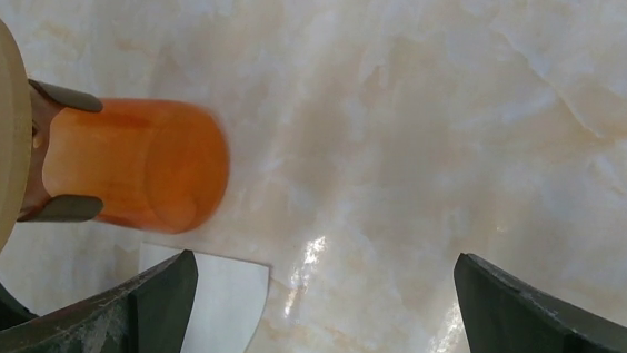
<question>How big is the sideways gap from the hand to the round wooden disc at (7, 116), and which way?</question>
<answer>Approximately 11.4 centimeters to the left.</answer>
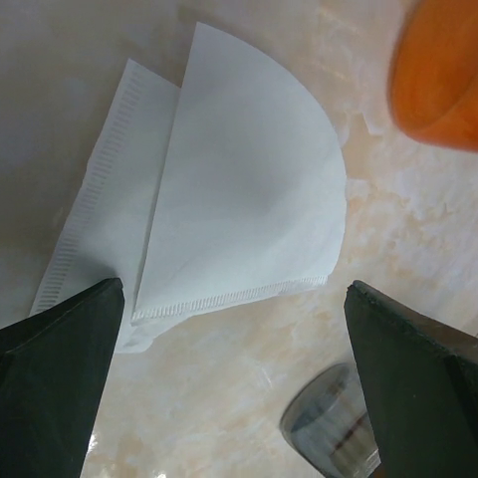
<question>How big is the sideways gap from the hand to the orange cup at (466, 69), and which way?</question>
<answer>Approximately 9.2 centimeters to the right.</answer>
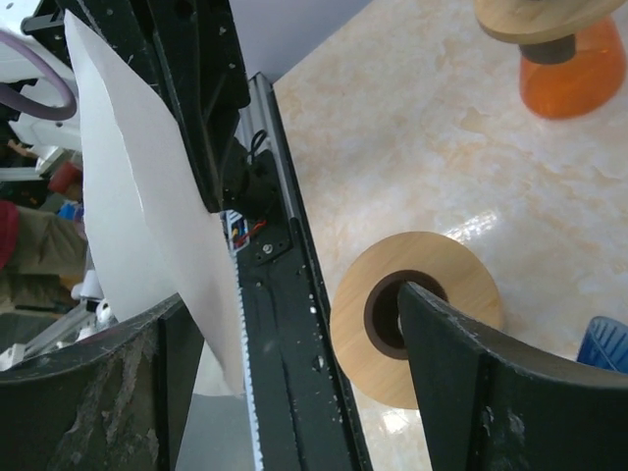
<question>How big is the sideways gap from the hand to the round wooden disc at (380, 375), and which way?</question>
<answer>Approximately 4.8 centimeters to the right.</answer>
